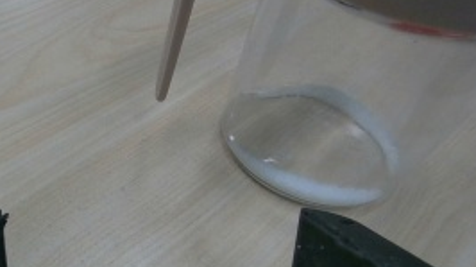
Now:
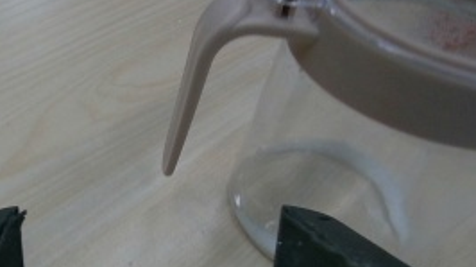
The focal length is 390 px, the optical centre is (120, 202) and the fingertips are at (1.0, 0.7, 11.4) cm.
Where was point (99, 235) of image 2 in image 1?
[92, 163]
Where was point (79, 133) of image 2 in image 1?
[74, 71]
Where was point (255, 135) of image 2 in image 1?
[245, 78]
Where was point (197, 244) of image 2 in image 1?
[190, 171]
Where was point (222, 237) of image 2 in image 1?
[215, 165]
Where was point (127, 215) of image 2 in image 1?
[122, 145]
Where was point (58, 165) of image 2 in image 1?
[52, 100]
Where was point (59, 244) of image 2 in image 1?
[55, 169]
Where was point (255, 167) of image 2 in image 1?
[247, 107]
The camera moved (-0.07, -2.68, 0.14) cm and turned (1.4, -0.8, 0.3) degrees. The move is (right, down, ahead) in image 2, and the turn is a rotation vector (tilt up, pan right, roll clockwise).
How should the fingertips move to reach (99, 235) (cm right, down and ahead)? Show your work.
In image 1: (92, 163)
Lens distortion: small
Corrected for the turn = (92, 163) rotated by (-1.4, 0.8, -0.3) degrees = (97, 173)
Disparity in y = 173 − 235 = -62 px
Pixels from centre = 173 − 202 = -29 px
Depth = (focal length × move down − pixels from centre × move ahead) ÷ disparity = (390 × (-2.68) − (-29) × 0.14) ÷ (-62) = (-1045.2 − (-4.06)) ÷ (-62) = -1041.14 ÷ (-62) = 16.8 cm
Right of the camera = (x − centre x) × depth ÷ focal length = (99 − 120) × 16.8 ÷ 390 = -0.9 cm
Down from the camera = (y − centre y) × depth ÷ focal length = (235 − 202) × 16.8 ÷ 390 = 1.4 cm
Offset = (right, down, depth) − fingertips = (-0.9, 1.4, 16.8) − (1.0, 0.7, 11.4) = (-1.9, 0.7, 5.4) cm
Would closing now pinch that exact spot? no
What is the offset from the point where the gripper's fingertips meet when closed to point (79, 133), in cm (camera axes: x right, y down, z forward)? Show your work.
In image 1: (74, 71)
Lens distortion: small
Corrected for the turn = (74, 71) rotated by (-1.4, 0.8, -0.3) degrees = (79, 82)
Disparity in y = 82 − 133 = -51 px
Pixels from centre = 82 − 202 = -120 px
Depth = (focal length × move down − pixels from centre × move ahead) ÷ disparity = (390 × (-2.68) − (-120) × 0.14) ÷ (-51) = (-1045.2 − (-16.8)) ÷ (-51) = -1028.4 ÷ (-51) = 20.2 cm
Right of the camera = (x − centre x) × depth ÷ focal length = (79 − 120) × 20.2 ÷ 390 = -2.1 cm
Down from the camera = (y − centre y) × depth ÷ focal length = (133 − 202) × 20.2 ÷ 390 = -3.6 cm
Offset = (right, down, depth) − fingertips = (-2.1, -3.6, 20.2) − (1.0, 0.7, 11.4) = (-3.1, -4.3, 8.8) cm
Would closing now pinch that exact spot? no
